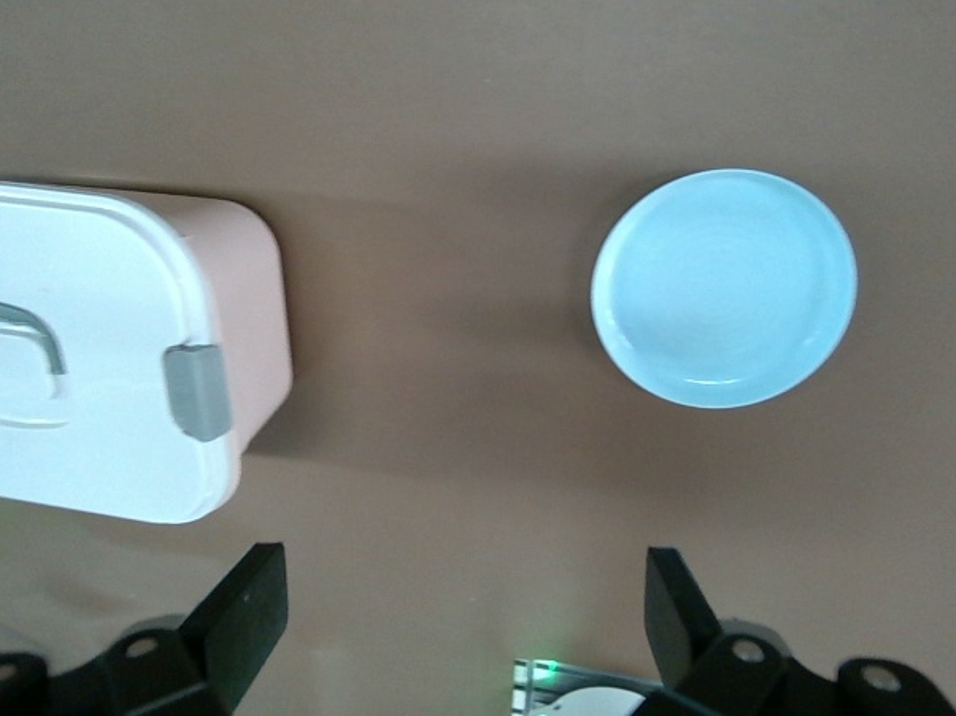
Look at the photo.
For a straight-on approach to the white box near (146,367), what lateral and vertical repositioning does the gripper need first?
22.3 centimeters to the left, then 1.4 centimeters up.
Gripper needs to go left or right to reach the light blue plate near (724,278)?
Right.
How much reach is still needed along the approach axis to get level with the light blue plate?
30.2 centimeters.
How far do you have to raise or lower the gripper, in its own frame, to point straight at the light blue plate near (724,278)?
6.9 centimeters up.
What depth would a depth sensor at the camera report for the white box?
39.5 centimeters.
